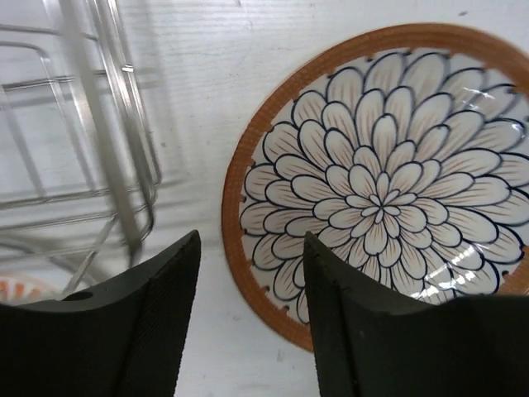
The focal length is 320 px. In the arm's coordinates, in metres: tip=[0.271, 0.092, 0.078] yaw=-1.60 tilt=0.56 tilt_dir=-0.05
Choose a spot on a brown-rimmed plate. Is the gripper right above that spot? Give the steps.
Brown-rimmed plate: pixel (376, 203)
Going straight down, the gripper lands at: (253, 202)
Gap right in the picture: about 0.082 m
Gap up in the picture: about -0.006 m
Picture right, in the arm's axes = (cos(yaw), sin(yaw)) = (cos(-1.60), sin(-1.60)) = (-0.029, -1.000)
Picture up, in the arm's axes = (-sin(yaw), cos(yaw)) = (1.000, -0.029)
Move = gap right * picture right + gap up * picture up = 0.082 * (-0.029, -1.000) + (-0.006) * (1.000, -0.029) = (-0.008, -0.082) m
Goal = tip + move = (0.271, 0.092) + (-0.008, -0.082) = (0.263, 0.010) m
Distance to move = sqrt((-0.008)^2 + (-0.082)^2) = 0.082 m
Lined up (within 0.02 m)? 0.082 >= 0.02, so no
